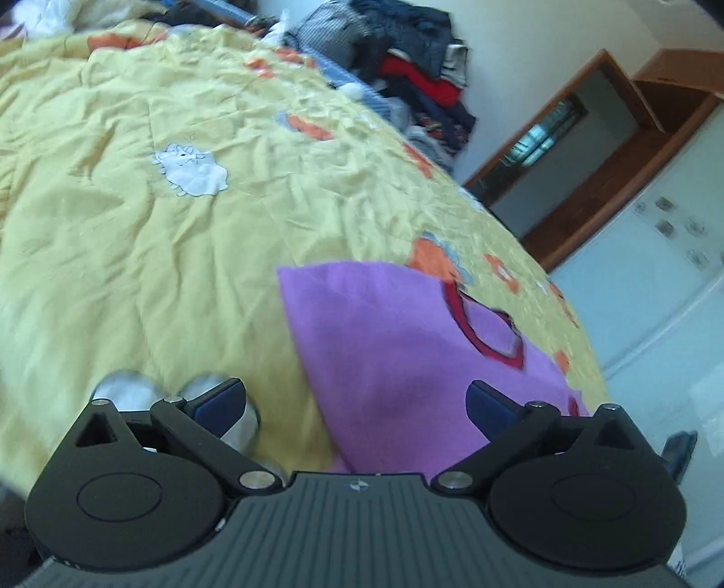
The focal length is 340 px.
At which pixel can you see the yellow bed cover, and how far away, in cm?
(136, 253), 16.2 cm

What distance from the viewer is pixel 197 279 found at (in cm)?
18.3

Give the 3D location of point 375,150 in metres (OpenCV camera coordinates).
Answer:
(0.029, -0.268, 0.552)

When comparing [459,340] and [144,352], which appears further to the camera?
[459,340]

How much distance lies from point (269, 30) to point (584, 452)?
1016 millimetres

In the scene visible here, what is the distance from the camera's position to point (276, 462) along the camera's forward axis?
5.88 inches

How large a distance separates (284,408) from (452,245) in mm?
405

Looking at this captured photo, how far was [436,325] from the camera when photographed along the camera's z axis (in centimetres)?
31.3

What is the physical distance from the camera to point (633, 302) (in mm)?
1013

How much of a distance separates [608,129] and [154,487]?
446.4 cm

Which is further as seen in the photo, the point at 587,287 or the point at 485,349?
the point at 587,287

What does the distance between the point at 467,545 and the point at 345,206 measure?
1.119 ft

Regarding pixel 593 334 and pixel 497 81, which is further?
pixel 497 81

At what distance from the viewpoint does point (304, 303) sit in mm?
226

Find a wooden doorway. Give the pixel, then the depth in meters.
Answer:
(566, 149), 3.132 meters

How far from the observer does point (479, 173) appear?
241.6cm

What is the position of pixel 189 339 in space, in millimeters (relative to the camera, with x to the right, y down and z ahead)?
(-88, 19, 159)

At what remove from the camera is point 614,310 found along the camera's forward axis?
3.579 ft

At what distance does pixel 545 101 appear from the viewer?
6.321ft
